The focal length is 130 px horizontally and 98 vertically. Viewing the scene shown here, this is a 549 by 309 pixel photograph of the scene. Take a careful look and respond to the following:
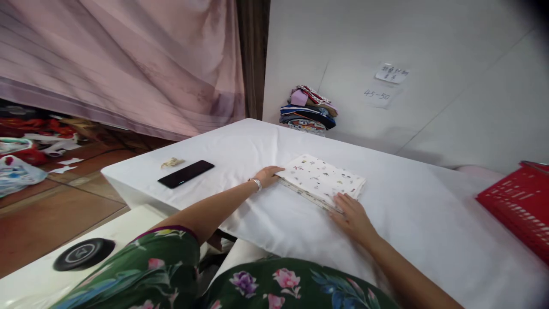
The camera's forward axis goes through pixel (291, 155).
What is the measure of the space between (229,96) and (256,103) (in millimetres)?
448

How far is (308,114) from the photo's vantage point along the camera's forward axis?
3.346ft

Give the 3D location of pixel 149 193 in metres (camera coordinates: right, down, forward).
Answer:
(-0.427, 0.153, 0.400)

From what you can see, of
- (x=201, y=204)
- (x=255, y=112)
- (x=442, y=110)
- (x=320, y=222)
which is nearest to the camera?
(x=201, y=204)

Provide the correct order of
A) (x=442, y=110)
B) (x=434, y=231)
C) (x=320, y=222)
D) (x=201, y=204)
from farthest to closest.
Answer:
(x=442, y=110)
(x=434, y=231)
(x=320, y=222)
(x=201, y=204)

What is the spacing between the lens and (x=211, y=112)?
1.304 metres

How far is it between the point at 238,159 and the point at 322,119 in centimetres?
76.4

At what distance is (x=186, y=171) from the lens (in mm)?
477

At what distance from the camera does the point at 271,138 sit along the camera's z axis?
2.539 ft

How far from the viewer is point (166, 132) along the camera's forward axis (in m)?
0.855

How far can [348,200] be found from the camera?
1.246ft

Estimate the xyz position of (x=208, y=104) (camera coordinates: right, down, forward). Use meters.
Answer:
(-0.711, -0.579, 1.142)

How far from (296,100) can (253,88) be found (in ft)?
2.840

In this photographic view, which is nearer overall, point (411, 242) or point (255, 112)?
point (411, 242)

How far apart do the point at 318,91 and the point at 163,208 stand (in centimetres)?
137.8

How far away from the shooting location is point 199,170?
49.1cm

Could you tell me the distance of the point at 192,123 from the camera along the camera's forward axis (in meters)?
1.029

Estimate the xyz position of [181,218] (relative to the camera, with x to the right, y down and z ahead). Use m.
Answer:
(-0.183, 0.140, 0.222)

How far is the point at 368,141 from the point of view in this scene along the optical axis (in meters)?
1.374

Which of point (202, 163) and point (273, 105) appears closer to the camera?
point (202, 163)

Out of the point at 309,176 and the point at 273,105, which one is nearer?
the point at 309,176

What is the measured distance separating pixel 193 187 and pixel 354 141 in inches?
55.45

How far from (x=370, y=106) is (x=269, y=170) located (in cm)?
118.5
